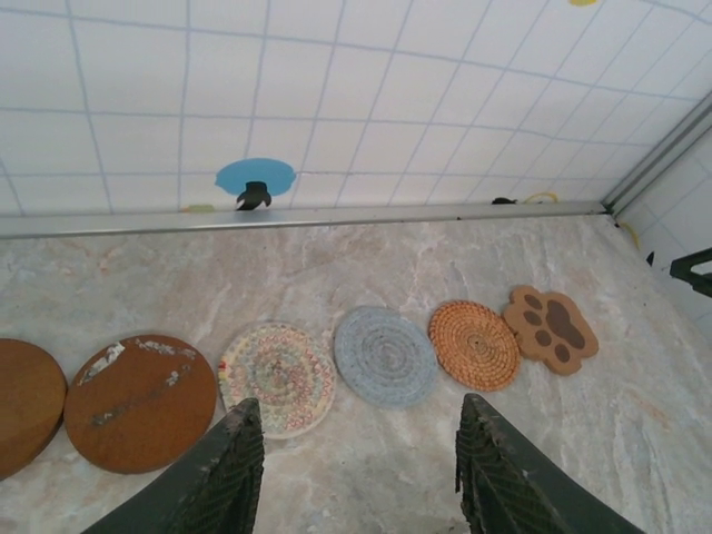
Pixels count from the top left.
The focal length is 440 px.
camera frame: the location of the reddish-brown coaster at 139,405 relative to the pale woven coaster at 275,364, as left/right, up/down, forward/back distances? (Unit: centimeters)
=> Left: 9.5 cm; down: 2.0 cm; back: 5.8 cm
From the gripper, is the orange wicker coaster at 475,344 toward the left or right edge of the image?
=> Right
